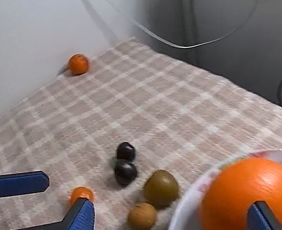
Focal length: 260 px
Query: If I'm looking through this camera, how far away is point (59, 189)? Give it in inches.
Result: about 10.5 in
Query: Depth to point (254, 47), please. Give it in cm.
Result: about 44.3 cm
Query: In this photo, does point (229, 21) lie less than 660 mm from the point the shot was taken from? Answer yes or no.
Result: yes
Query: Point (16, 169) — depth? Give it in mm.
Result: about 305 mm
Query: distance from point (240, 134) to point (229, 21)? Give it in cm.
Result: about 29.2 cm
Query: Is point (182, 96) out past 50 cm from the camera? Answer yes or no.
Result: no
